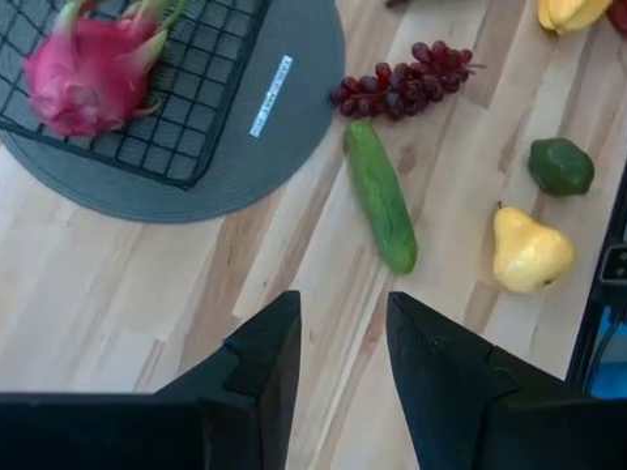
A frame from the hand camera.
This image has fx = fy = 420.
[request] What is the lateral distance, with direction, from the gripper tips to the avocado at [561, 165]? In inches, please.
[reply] 9.7 in right.
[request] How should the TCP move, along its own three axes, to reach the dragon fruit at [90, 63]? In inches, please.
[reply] 7.4 in left / 2.9 in up / 10.4 in forward.
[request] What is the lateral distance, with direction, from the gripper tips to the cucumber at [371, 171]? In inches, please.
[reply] 1.8 in right.
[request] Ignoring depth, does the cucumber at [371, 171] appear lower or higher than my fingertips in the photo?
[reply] Higher.
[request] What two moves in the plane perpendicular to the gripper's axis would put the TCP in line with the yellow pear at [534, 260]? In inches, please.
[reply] 7.8 in right / 3.9 in down.
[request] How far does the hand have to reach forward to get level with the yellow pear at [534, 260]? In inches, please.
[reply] ~10.6 in.
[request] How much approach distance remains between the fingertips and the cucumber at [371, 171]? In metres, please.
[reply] ~0.318 m.
